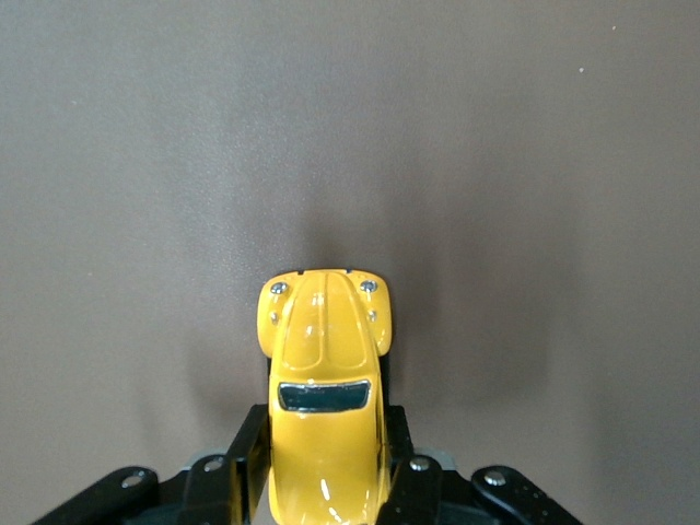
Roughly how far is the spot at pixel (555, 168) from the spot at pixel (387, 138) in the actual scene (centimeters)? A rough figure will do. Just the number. 6
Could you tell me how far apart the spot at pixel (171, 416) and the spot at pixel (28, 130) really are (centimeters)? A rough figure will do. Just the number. 12
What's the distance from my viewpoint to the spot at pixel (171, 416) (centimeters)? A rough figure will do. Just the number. 17
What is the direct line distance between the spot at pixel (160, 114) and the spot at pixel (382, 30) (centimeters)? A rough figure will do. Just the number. 9
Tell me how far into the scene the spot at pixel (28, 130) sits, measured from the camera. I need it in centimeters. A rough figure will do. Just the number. 15
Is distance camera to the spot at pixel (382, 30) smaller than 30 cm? Yes
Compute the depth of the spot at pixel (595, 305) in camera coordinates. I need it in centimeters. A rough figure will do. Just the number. 17
